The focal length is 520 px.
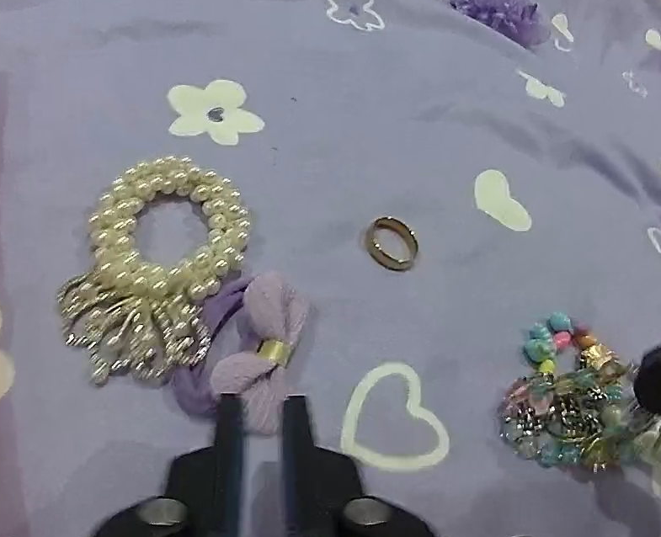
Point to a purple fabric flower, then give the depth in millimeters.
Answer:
[495, 5], 358 millimeters

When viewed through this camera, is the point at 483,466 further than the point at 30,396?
Yes

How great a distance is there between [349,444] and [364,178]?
0.390ft

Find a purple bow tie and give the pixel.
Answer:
[263, 354]

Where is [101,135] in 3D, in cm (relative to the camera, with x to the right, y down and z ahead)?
(-9.2, -5.5, 19.3)

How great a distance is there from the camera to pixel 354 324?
18.4 cm

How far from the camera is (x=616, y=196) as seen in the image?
1.007ft

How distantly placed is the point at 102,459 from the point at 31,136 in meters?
0.13

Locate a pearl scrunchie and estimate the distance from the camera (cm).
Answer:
[167,249], 17.4 cm

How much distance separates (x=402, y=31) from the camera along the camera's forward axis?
0.31 metres

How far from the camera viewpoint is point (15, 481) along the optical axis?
0.378 ft

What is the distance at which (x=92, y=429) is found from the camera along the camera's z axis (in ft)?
0.44

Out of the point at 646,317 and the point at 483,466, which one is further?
the point at 646,317

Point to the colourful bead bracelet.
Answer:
[571,401]

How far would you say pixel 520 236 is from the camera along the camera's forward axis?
247 millimetres

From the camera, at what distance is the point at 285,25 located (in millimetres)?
270

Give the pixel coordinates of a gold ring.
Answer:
(391, 242)

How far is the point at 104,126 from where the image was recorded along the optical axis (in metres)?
0.20

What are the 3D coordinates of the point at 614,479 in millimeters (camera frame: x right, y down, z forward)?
(118, 83, 176)

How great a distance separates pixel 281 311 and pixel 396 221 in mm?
76

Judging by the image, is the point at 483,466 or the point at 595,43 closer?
the point at 483,466

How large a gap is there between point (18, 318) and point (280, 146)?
129 millimetres
